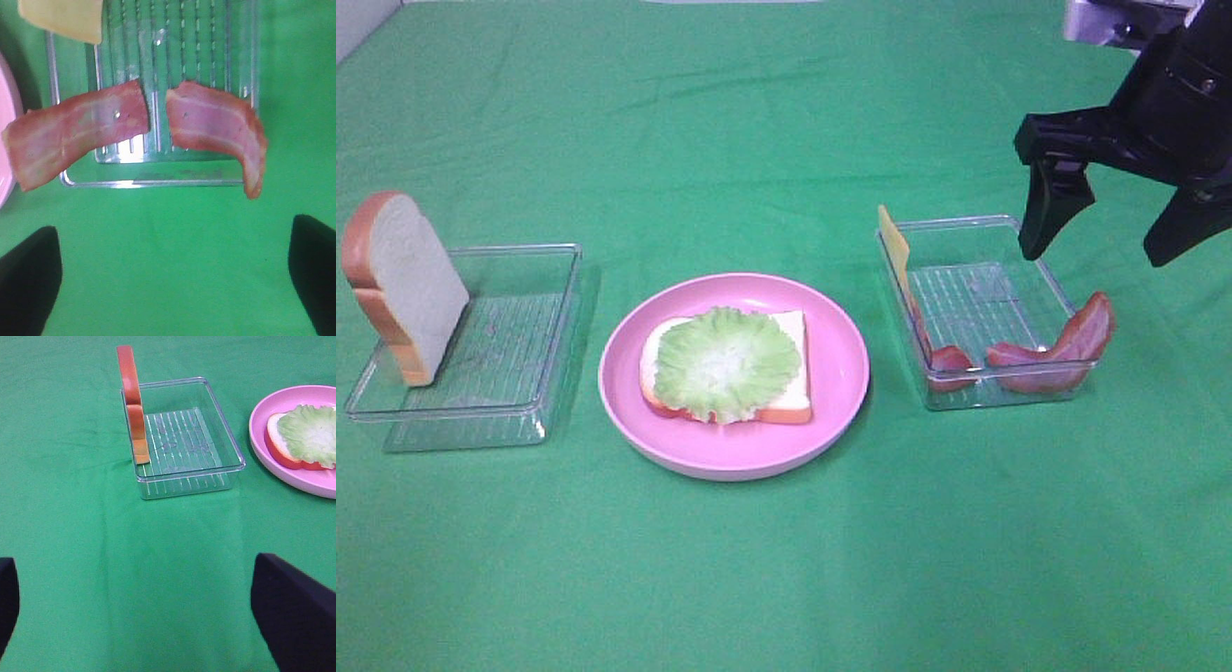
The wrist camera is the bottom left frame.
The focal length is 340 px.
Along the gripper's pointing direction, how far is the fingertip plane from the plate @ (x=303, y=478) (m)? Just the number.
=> 0.291
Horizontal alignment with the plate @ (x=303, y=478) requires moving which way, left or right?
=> right
